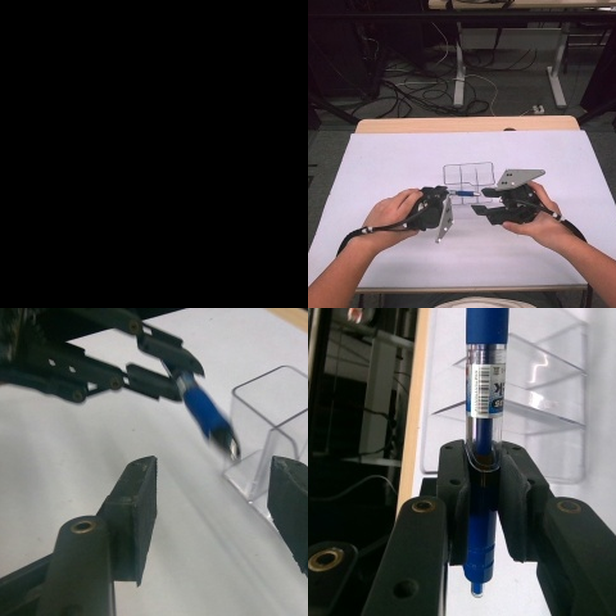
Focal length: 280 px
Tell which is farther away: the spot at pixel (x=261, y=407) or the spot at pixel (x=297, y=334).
the spot at pixel (x=297, y=334)

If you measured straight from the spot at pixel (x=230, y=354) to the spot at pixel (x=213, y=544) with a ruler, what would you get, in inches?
11.7 inches

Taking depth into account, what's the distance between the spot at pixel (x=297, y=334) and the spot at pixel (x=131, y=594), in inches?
I get 17.8 inches.

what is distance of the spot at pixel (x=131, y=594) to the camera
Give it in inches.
8.6 inches.

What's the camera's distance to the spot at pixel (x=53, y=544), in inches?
The depth is 9.9 inches.

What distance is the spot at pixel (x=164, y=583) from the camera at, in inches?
Looks like 8.6 inches.

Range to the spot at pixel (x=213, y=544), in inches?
Estimated at 9.2 inches.

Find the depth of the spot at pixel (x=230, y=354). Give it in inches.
Depth: 16.0 inches.

